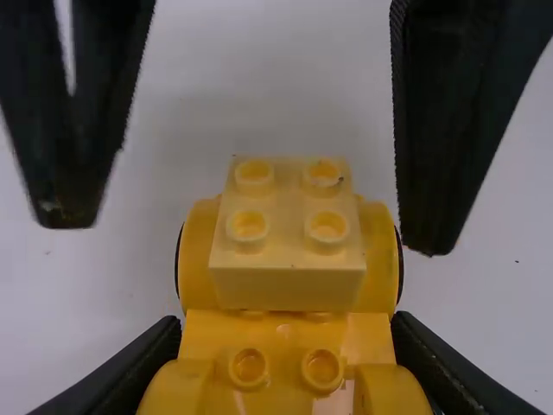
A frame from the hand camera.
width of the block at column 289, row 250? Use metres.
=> 0.030m
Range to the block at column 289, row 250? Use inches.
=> 2.6in
